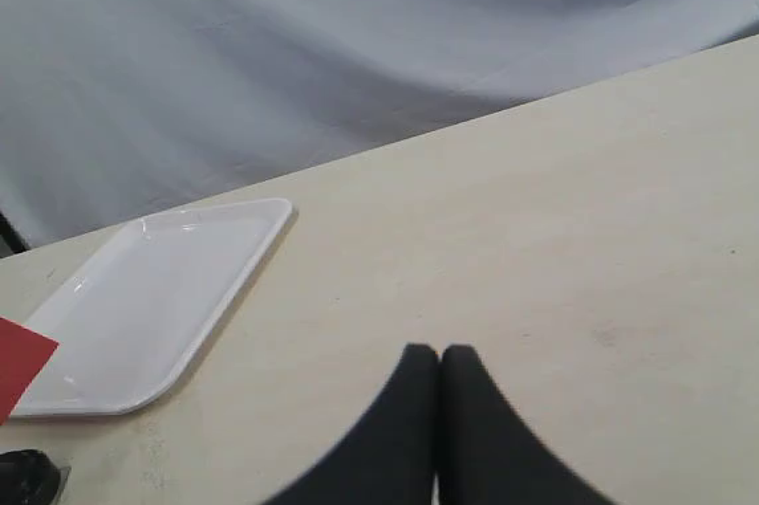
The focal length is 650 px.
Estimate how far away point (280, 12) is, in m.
1.121
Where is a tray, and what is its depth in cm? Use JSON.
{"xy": [154, 304], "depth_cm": 55.6}
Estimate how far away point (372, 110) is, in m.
1.220
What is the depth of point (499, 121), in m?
0.680
